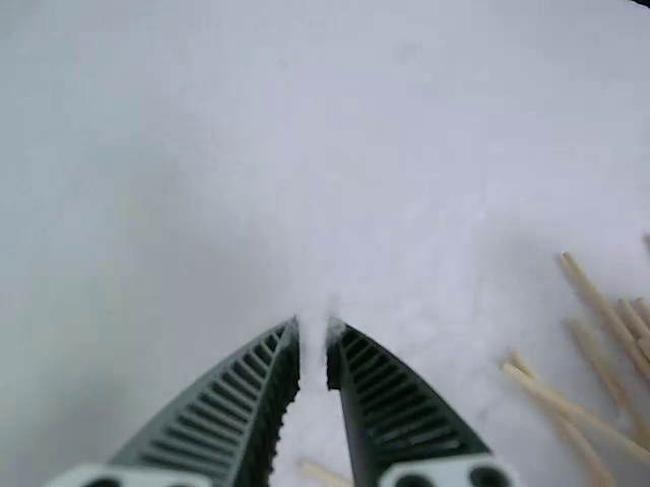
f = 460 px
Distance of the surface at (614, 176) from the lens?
It's roughly 27.1 cm from the lens.

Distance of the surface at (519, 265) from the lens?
It's roughly 24.1 cm from the lens.

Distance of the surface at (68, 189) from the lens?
It's roughly 24.8 cm from the lens.

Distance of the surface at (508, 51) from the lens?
It's roughly 31.7 cm from the lens.

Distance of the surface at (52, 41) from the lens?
It's roughly 29.9 cm from the lens.

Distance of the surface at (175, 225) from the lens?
It's roughly 24.2 cm from the lens.

